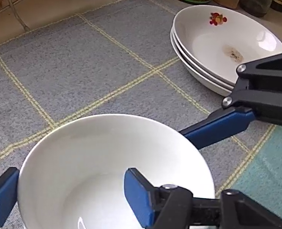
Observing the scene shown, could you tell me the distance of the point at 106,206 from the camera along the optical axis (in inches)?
6.64

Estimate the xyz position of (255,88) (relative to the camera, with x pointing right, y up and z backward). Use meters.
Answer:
(0.075, 0.016, -0.174)

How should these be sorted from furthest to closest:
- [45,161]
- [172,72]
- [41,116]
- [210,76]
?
[172,72] → [210,76] → [41,116] → [45,161]

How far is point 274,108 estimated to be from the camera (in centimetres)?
14.4

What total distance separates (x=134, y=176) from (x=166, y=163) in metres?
0.05

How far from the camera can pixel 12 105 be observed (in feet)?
0.91

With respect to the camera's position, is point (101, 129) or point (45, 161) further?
point (101, 129)

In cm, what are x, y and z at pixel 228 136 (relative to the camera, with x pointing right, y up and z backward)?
(5.6, -1.4, -17.3)

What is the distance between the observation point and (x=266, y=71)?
16.1 cm

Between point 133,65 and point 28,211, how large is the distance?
25.6cm

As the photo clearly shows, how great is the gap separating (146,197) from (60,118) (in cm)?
19.1

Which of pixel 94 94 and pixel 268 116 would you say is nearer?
pixel 268 116

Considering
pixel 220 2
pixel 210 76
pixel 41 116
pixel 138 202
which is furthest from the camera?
pixel 220 2

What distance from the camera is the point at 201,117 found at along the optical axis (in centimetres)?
31.8

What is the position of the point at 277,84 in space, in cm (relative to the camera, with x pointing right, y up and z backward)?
(8.4, 1.7, -15.7)

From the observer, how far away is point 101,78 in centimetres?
32.9

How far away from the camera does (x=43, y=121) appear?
0.27 meters

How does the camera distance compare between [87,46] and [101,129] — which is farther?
[87,46]

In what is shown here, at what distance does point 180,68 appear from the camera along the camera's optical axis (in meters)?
0.37

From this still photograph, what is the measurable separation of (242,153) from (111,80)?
6.73 inches

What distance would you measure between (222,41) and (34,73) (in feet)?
0.88

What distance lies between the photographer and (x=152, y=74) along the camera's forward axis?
0.35 meters

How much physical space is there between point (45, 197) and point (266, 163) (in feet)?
0.80
